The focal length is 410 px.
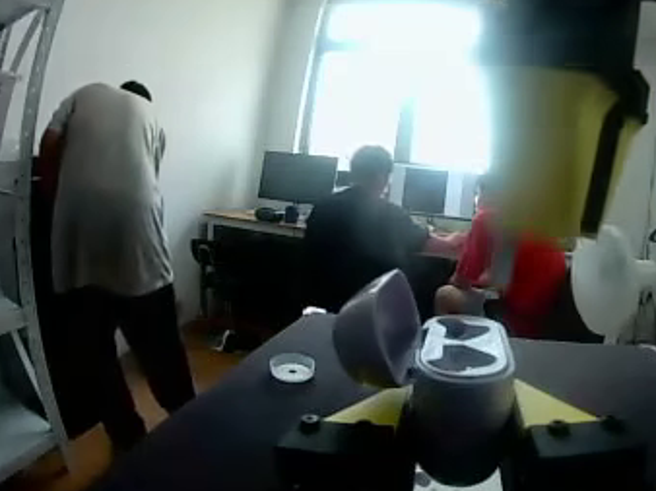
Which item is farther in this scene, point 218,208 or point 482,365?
point 218,208

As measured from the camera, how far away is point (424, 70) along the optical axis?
274.3 centimetres

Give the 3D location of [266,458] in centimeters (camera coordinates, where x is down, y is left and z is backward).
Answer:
(19.6, 7.0, -34.7)

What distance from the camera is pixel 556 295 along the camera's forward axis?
1503 millimetres

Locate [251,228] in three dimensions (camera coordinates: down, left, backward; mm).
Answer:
(-98, 460, -2404)

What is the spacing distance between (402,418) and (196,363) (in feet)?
7.224

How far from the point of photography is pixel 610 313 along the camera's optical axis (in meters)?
0.941

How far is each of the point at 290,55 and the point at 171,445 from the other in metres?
3.184

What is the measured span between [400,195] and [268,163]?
0.957m

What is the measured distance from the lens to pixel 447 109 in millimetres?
2722

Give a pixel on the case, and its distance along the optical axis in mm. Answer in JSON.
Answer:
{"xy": [460, 373], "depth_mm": 86}

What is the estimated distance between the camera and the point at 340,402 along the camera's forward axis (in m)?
0.461

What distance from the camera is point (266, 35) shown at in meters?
2.871

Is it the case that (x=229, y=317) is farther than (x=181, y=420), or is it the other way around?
(x=229, y=317)

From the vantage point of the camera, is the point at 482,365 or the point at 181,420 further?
the point at 181,420

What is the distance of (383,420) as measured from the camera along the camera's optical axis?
90 millimetres

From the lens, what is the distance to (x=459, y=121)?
2704mm

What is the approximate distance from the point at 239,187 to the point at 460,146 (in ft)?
5.377
